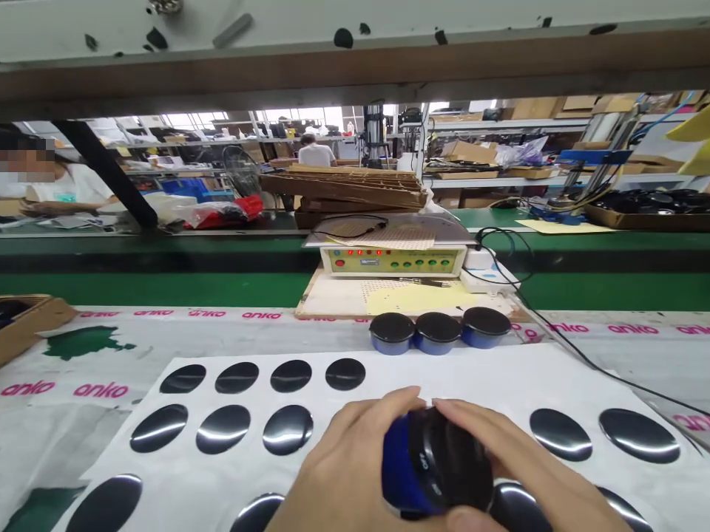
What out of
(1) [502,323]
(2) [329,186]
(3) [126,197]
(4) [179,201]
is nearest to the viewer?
(1) [502,323]

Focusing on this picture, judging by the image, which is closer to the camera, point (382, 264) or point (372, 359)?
point (372, 359)

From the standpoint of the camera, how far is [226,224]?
2.849 feet

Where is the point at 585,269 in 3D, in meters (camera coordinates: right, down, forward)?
(0.942, 0.019, 0.889)

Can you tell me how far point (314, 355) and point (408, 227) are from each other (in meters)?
0.35

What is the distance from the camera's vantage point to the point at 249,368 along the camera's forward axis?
31.2cm

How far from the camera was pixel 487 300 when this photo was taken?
37.8 centimetres

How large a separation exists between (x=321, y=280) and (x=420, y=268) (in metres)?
0.20

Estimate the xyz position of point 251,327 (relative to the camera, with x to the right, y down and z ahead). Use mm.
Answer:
(-162, 126, 374)

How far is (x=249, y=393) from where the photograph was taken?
0.930 feet

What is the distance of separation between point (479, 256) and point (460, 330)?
19.3cm

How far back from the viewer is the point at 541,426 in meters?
0.23

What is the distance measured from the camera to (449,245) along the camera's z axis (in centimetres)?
38.2

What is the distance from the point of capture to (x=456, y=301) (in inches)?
15.11

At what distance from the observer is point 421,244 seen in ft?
1.26

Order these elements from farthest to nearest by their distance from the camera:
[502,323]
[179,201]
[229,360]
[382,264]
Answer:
[179,201] → [382,264] → [229,360] → [502,323]

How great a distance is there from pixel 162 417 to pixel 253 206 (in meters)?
0.87

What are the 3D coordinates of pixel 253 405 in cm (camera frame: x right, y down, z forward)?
(-11.4, 20.7, 26.8)

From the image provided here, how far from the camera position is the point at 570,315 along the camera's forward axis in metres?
0.37

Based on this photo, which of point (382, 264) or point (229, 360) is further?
point (382, 264)

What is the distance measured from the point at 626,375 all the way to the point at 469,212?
229.4 centimetres

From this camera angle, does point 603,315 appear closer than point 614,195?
Yes

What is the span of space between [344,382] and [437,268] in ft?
0.94
